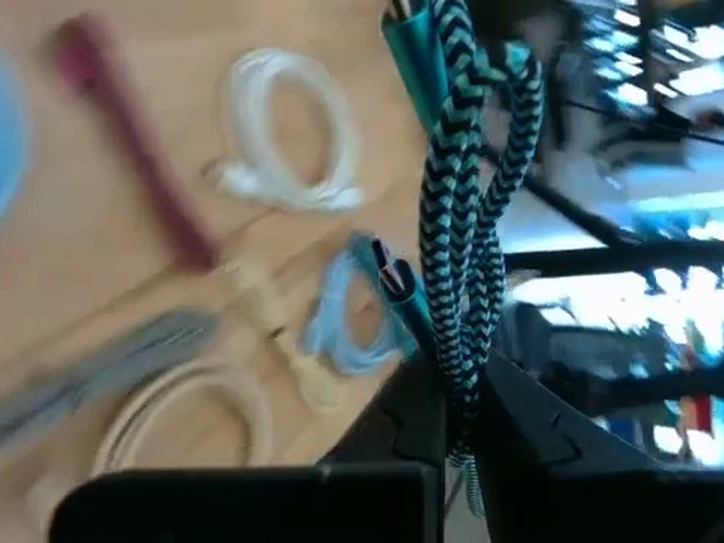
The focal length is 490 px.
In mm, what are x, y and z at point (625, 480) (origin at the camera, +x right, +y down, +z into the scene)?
(22, 17, 39)

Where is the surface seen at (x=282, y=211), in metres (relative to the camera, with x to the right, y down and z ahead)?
(-0.068, -0.052, 0.438)

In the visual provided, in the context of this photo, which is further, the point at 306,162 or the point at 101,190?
the point at 306,162

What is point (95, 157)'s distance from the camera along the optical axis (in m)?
0.312

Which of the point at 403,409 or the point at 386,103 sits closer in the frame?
the point at 403,409

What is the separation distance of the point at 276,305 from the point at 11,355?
18.5cm

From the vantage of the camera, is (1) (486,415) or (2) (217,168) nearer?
(1) (486,415)

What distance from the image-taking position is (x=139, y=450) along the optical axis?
32.4cm

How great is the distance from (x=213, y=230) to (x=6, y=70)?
0.148 metres

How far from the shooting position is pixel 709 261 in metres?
0.556

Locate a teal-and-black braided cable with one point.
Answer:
(471, 196)

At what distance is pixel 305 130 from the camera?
46.7 cm

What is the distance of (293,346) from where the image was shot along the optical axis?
0.432 metres

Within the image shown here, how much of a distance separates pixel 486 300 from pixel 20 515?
0.298 m

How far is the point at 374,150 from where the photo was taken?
21.96 inches

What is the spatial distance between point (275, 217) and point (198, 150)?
0.281 feet

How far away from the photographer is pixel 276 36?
441mm

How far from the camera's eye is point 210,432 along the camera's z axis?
1.205 feet
